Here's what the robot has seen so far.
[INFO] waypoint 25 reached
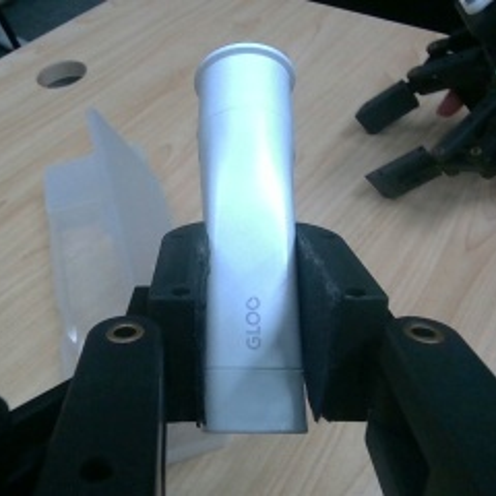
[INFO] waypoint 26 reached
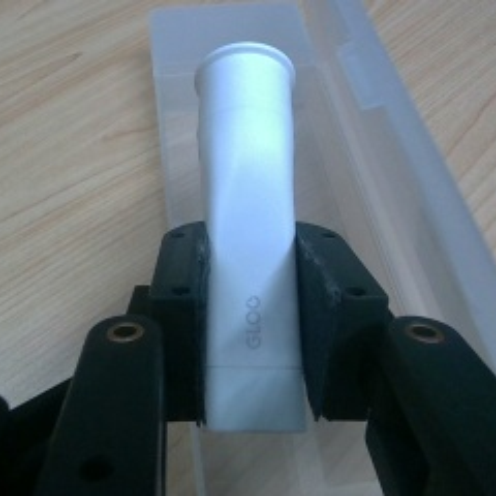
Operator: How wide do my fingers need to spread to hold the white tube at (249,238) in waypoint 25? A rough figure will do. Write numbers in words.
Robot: Twenty millimetres.
